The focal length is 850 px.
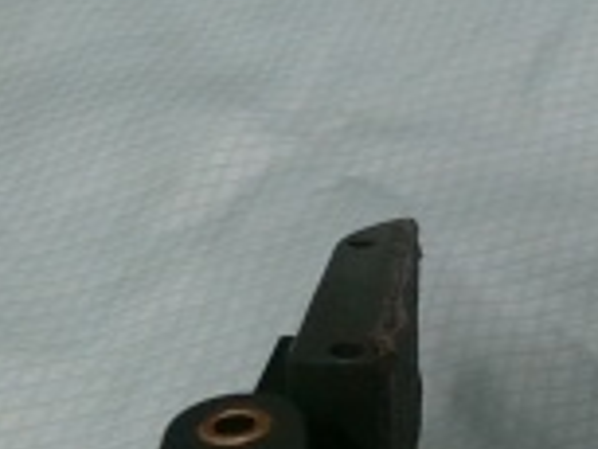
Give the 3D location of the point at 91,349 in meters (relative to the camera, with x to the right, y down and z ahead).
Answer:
(-0.029, 0.019, 0.132)

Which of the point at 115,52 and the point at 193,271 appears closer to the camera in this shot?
the point at 193,271

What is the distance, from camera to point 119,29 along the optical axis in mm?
176

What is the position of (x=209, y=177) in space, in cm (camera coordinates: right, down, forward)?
(-1.4, -0.8, 14.8)

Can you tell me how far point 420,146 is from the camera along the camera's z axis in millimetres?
142

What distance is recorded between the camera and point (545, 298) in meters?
0.120

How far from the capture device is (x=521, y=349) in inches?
4.56

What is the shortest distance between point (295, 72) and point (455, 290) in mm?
56

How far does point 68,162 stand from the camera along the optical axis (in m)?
0.157

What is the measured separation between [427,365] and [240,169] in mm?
49

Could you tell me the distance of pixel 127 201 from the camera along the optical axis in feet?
0.487

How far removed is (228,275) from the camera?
134 mm

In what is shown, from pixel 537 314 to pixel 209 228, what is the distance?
0.178ft

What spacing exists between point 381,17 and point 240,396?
0.108 meters

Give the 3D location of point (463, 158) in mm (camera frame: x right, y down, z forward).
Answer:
(27, -11, 139)

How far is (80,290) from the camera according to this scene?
0.139m

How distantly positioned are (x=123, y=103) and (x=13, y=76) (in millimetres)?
24

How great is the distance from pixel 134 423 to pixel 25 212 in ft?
0.153

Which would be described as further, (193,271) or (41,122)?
(41,122)

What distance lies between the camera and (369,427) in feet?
0.232
